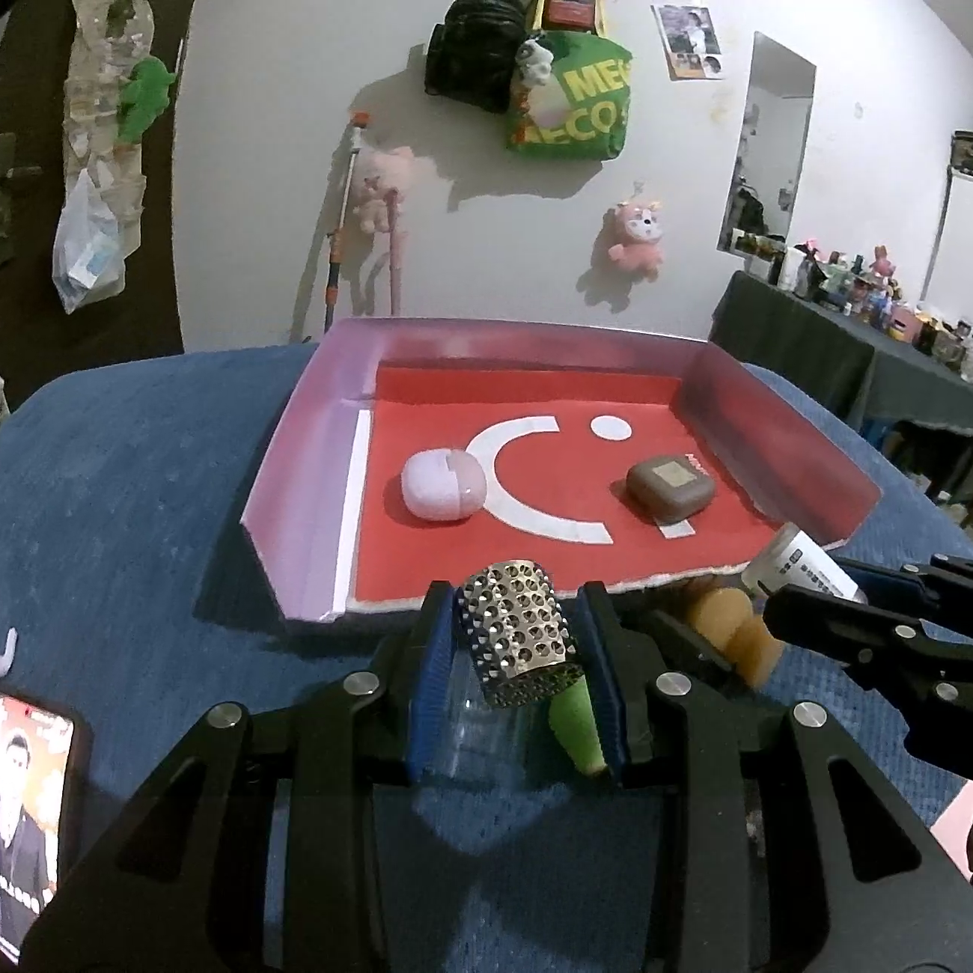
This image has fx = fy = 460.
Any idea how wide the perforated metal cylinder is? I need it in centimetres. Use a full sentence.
The breadth of the perforated metal cylinder is about 2cm.
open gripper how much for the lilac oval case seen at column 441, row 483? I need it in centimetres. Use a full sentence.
The width of the lilac oval case seen at column 441, row 483 is 5cm.
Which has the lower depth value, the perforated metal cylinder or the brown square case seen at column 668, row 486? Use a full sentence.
Comparing the perforated metal cylinder and the brown square case seen at column 668, row 486, the smaller distance from the camera belongs to the perforated metal cylinder.
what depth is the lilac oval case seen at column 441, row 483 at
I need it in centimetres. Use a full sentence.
The depth of the lilac oval case seen at column 441, row 483 is 24cm.
